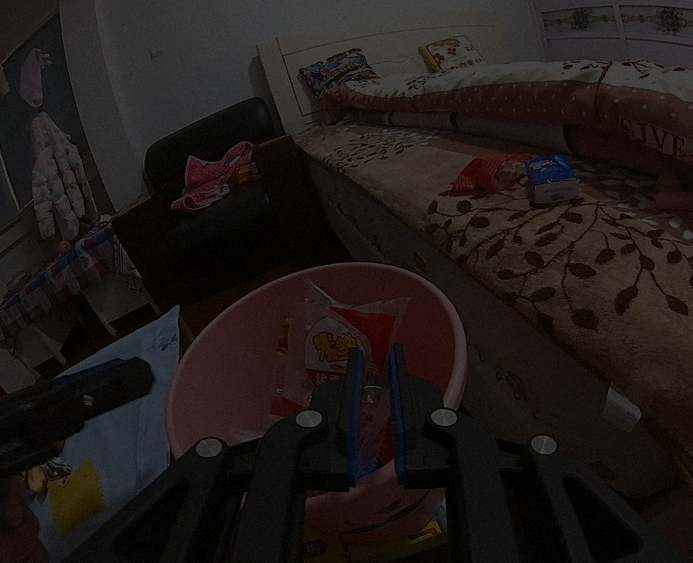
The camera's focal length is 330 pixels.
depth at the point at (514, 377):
33.1 centimetres
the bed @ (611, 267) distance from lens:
20.2 centimetres
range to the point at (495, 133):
53.1 centimetres
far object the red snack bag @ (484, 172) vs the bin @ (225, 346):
the red snack bag
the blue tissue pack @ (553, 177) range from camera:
29.2 centimetres
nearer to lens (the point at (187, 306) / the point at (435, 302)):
the point at (435, 302)
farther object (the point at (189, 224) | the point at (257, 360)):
the point at (189, 224)
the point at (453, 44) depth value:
159.7 centimetres
